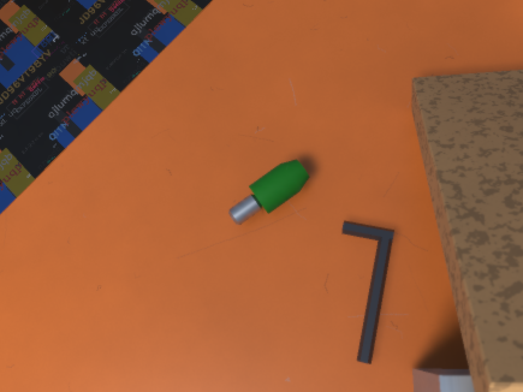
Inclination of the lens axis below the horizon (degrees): 71
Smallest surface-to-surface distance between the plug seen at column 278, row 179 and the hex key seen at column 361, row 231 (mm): 23
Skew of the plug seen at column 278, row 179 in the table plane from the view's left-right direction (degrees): 34
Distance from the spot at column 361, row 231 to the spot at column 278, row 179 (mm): 41
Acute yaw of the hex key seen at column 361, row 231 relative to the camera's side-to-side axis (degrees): 77
